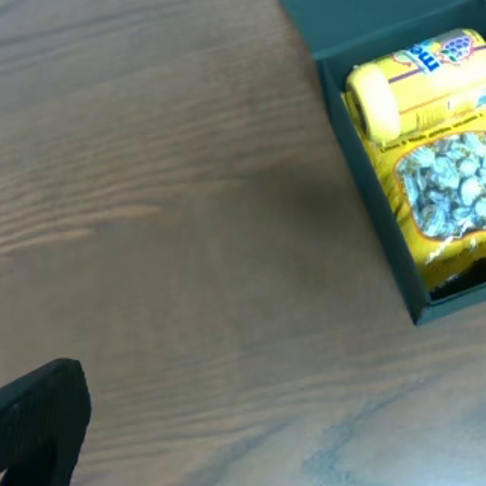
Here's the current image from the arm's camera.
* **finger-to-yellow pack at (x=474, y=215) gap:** 26 centimeters
